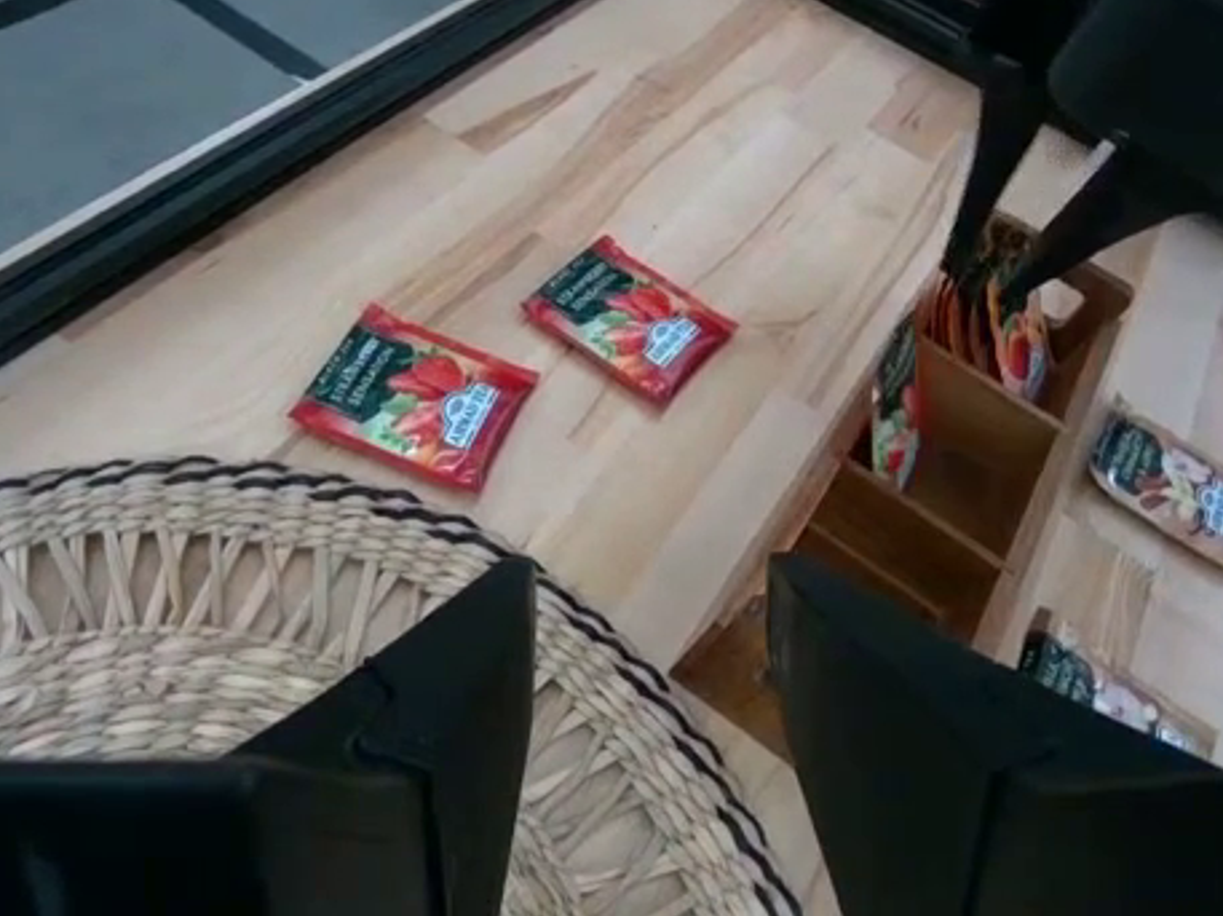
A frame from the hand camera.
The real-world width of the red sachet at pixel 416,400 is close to 72 mm.
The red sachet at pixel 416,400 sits 328 mm from the camera.
